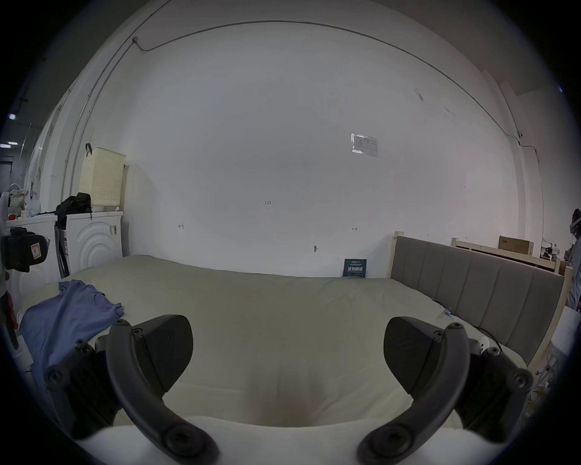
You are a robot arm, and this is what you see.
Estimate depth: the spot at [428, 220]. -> 117.6 centimeters.
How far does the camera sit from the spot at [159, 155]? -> 102.6 centimeters.
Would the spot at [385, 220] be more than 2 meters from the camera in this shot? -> No.
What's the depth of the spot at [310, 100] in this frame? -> 104.6 centimeters.
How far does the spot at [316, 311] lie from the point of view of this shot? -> 64.8 centimeters.
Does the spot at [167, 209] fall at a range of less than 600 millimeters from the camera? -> No.
